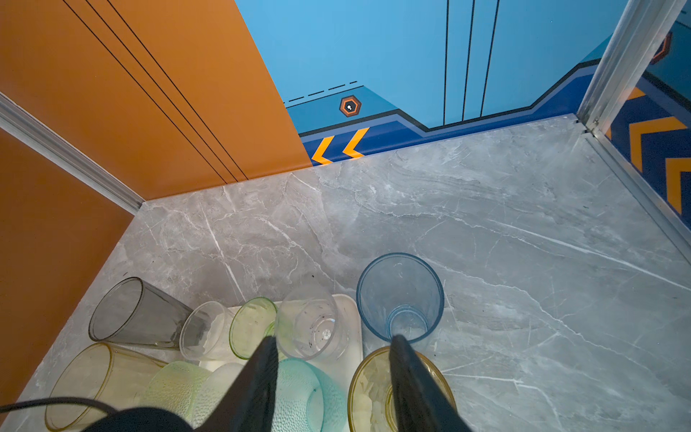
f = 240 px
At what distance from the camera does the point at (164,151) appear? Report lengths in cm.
63.8
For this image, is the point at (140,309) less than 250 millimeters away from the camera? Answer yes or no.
No.
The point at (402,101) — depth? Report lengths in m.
0.499
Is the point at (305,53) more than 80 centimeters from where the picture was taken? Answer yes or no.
No.
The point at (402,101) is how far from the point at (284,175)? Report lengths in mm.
322
